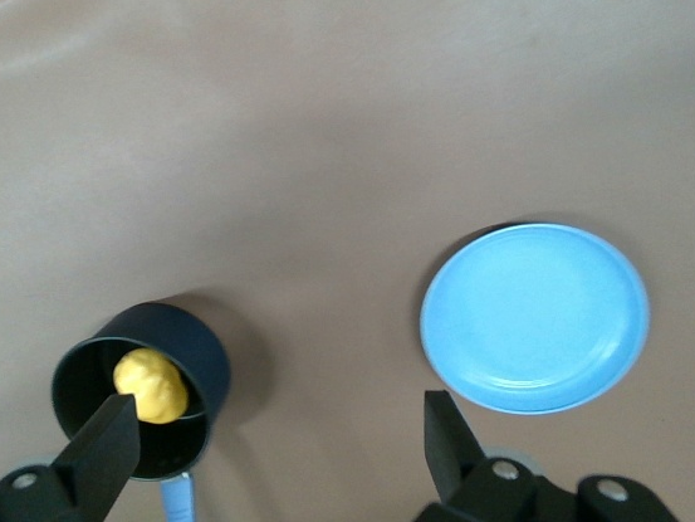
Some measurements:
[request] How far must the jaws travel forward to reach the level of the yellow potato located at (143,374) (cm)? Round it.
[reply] ~33 centimetres
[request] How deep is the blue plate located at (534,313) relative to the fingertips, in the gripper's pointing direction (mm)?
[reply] ~292 millimetres
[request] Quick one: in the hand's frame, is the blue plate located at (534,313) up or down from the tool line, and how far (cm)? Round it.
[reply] 6 centimetres down
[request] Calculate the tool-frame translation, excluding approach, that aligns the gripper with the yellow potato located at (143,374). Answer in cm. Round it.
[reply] 16 centimetres left / 14 centimetres down
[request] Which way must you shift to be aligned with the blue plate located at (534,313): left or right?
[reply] Right
